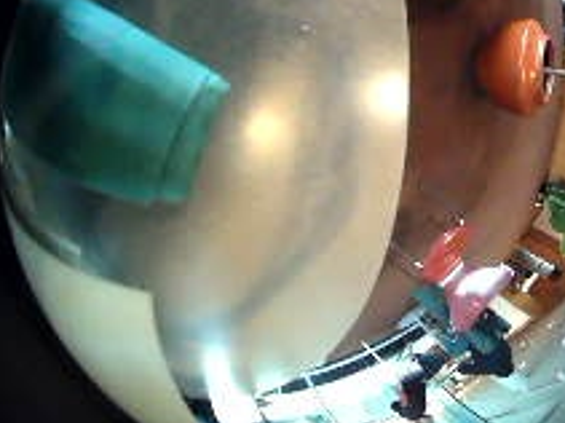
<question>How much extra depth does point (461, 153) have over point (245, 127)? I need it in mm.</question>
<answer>986</answer>
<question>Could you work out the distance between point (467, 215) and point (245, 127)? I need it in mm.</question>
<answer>2362</answer>
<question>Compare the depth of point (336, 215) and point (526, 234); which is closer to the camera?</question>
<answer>point (336, 215)</answer>
